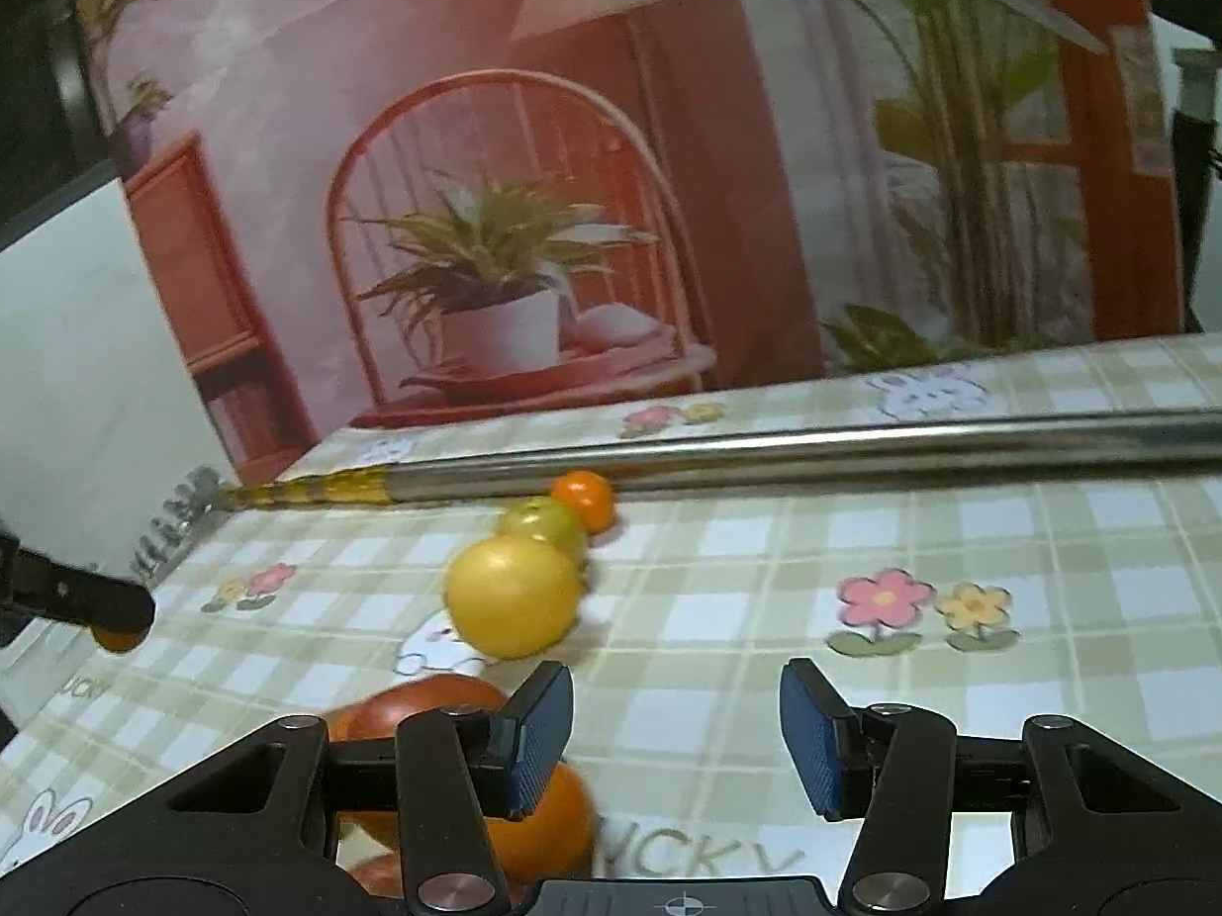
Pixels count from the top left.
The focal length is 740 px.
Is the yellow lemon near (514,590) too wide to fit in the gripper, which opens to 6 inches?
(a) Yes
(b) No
b
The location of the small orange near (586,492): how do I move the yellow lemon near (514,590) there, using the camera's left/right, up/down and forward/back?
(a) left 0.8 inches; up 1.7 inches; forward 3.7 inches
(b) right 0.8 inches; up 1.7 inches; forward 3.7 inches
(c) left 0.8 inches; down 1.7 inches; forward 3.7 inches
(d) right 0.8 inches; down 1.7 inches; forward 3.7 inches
b
